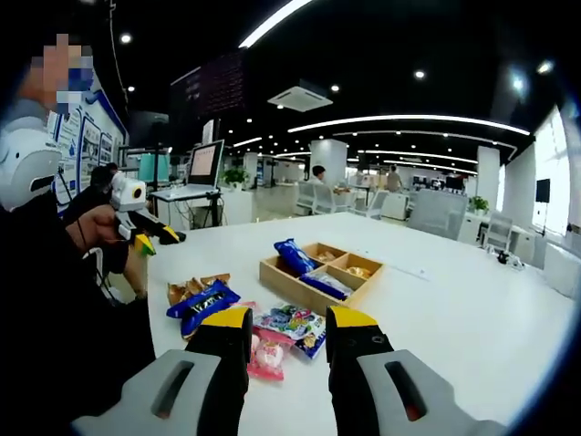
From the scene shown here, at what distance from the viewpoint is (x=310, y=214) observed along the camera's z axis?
3.605 meters

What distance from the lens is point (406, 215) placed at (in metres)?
4.826

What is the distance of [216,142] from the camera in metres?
0.841

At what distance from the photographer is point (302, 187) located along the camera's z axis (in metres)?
3.646

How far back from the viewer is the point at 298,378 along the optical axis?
6.58 inches

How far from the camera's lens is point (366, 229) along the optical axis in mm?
877

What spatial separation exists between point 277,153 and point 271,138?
517 millimetres

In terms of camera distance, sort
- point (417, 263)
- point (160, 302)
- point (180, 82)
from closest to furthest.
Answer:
point (160, 302) < point (417, 263) < point (180, 82)

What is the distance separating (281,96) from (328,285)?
3.450 metres

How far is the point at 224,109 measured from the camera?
0.743 m

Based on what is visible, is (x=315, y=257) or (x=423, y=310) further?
(x=315, y=257)

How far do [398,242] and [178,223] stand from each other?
1.749m

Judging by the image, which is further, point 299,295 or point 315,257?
point 315,257

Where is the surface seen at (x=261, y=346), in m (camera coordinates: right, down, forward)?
(-0.035, 0.156, 0.195)

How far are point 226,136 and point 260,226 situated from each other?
18.020 feet

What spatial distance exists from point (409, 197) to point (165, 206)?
554.3 centimetres

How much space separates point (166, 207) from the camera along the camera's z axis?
150.5 centimetres

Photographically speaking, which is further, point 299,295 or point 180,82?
point 180,82

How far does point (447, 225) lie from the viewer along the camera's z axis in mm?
937

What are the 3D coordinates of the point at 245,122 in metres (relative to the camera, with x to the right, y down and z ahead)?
(-1.282, -2.753, 4.962)

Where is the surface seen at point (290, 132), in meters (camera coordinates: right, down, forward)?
(0.002, -2.422, 5.087)

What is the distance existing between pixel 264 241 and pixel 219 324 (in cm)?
57.0

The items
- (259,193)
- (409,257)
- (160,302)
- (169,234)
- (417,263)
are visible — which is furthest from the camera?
(259,193)
